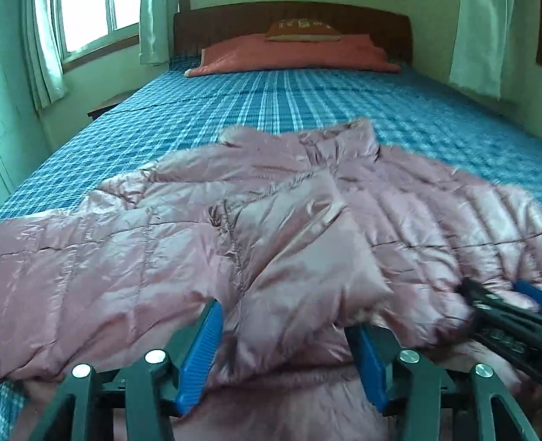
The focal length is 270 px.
Q1. Please report the distance between the lens and the point at <314, 370>.
A1. around 5 inches

Q2. What's the length of the vector from the point at <86, 350> to the point at <427, 169>?
A2. around 14 inches

Q3. From the camera, how far is the point at <427, 169>?
A3. around 11 inches

Q4. The point at <284, 130>: more than 11 inches from the lens or not? Answer yes or no.
A4. yes

